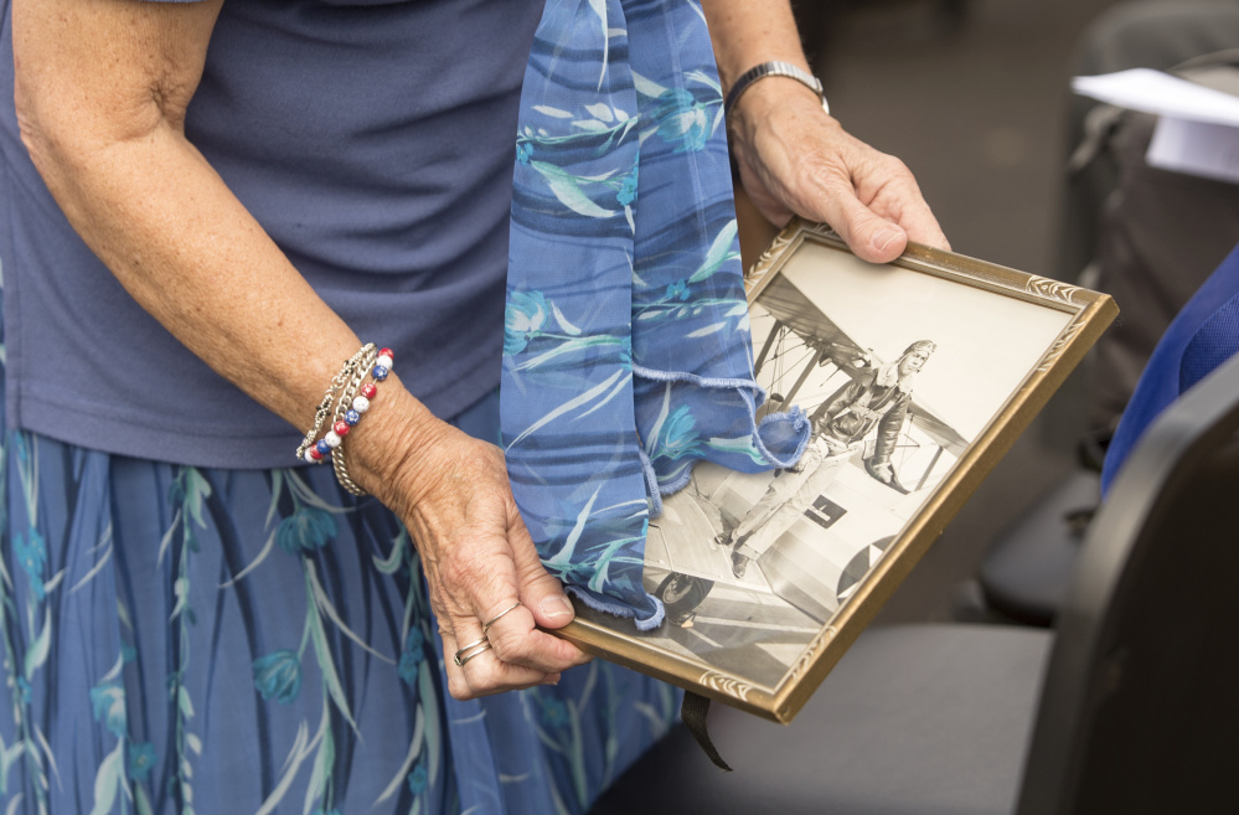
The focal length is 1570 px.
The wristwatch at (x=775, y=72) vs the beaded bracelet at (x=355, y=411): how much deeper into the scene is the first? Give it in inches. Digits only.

6.1

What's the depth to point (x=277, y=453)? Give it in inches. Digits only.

33.7

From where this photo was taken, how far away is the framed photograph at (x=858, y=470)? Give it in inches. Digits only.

28.4

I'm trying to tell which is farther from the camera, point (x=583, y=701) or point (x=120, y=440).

point (x=583, y=701)

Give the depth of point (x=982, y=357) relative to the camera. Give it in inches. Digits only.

28.9

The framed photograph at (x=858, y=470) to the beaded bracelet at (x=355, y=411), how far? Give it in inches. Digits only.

9.6

